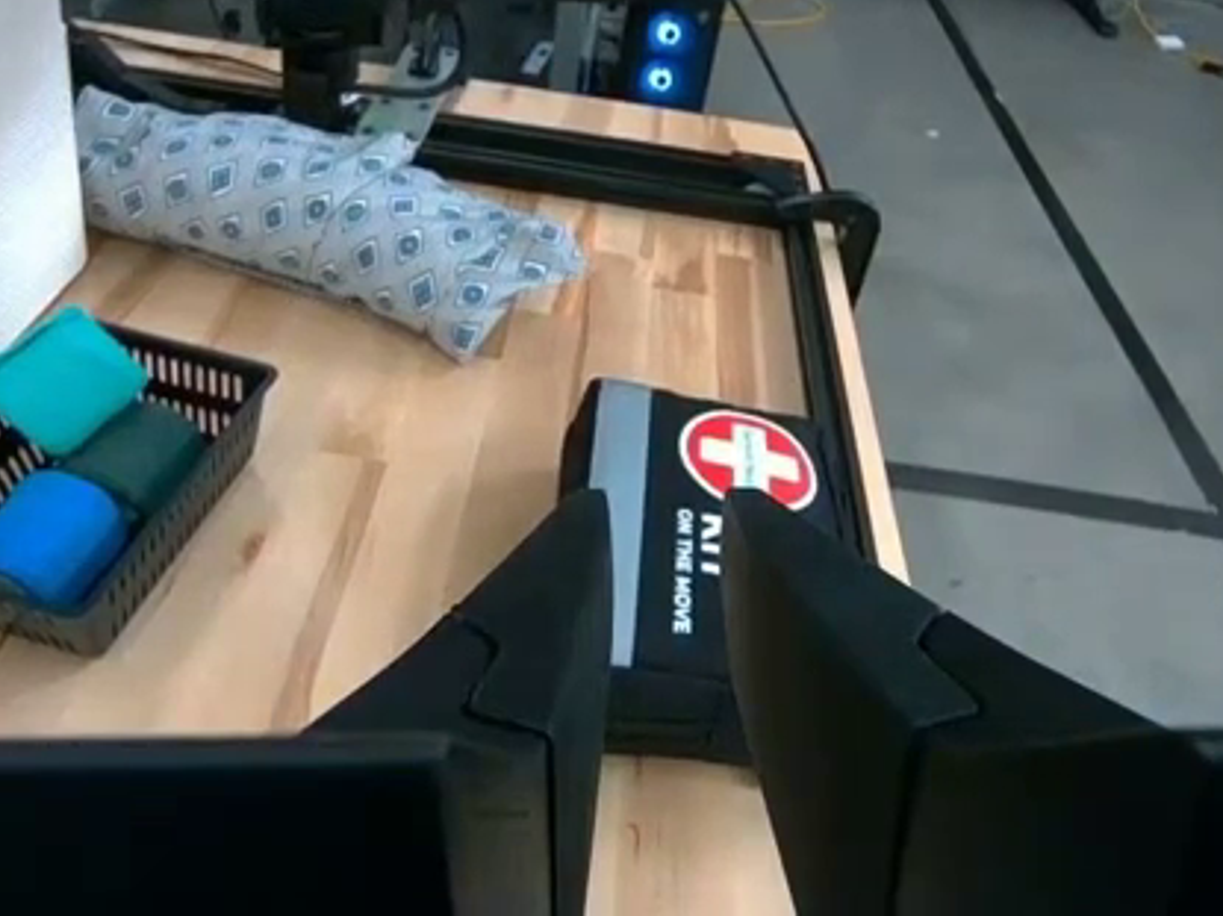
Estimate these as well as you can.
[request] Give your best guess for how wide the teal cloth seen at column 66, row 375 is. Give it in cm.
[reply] Roughly 5.4cm.
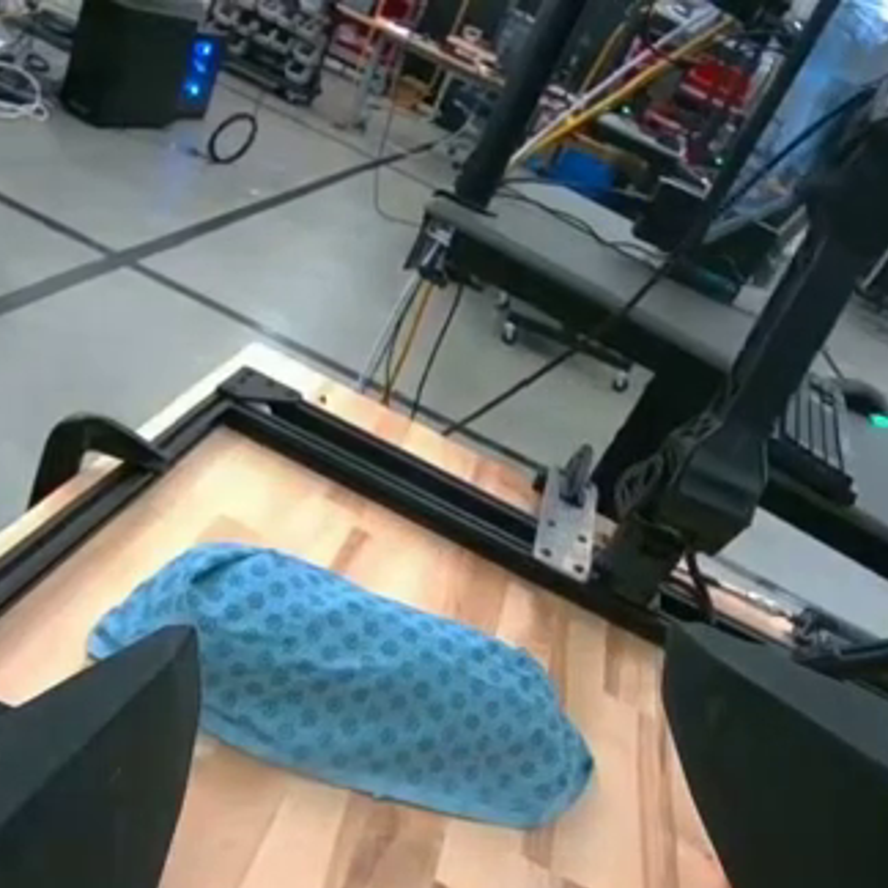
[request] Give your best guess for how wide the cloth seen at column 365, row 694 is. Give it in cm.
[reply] Roughly 10.3cm.
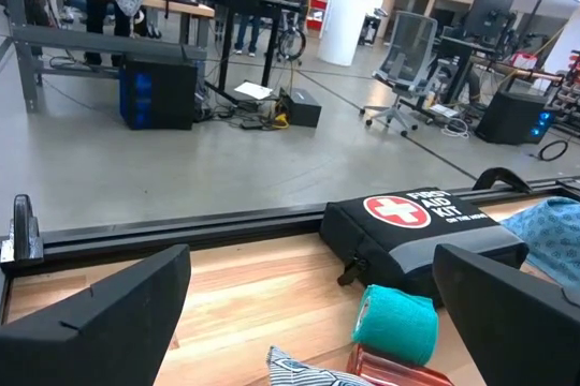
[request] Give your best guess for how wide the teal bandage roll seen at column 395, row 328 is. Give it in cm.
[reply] Roughly 5.6cm.
